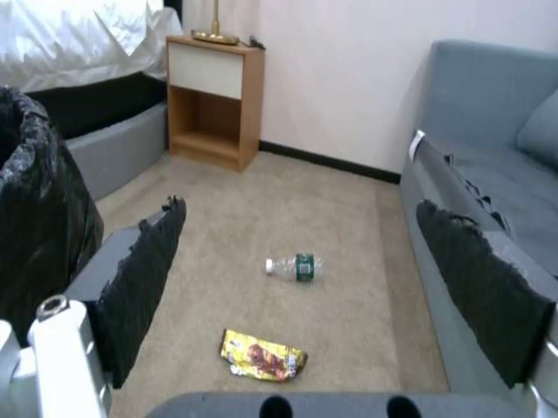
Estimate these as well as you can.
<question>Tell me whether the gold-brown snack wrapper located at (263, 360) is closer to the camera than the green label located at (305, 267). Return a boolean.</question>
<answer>true</answer>
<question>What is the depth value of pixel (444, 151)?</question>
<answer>96.5 cm</answer>
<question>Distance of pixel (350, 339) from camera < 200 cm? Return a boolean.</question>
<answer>true</answer>
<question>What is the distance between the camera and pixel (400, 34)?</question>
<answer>138.2 cm</answer>
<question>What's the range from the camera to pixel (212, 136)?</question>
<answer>157.4 cm</answer>
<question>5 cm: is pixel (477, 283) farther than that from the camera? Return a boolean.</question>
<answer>true</answer>
